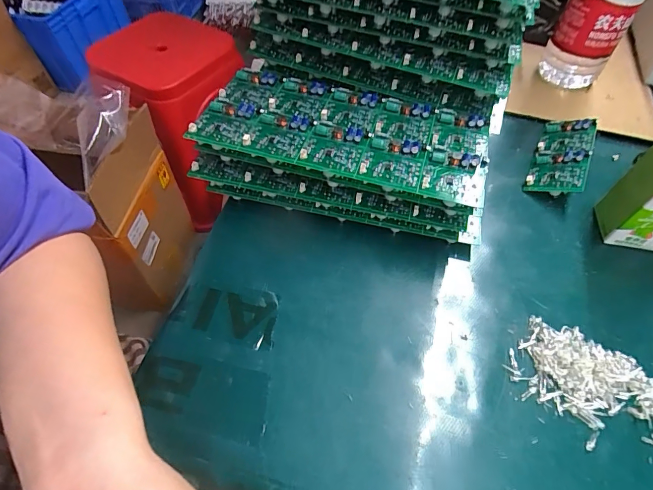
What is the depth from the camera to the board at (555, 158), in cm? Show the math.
Edge pixels: (557, 121), (557, 196)
Physical size across the view ~ 7.1 cm
Size in pixels = 196 - 121 = 75 px
Focal length ~ 380 px
Distance from the camera = focal length * physical size / size in pixels = 380 * 7.1 / 75 = 36.0 cm
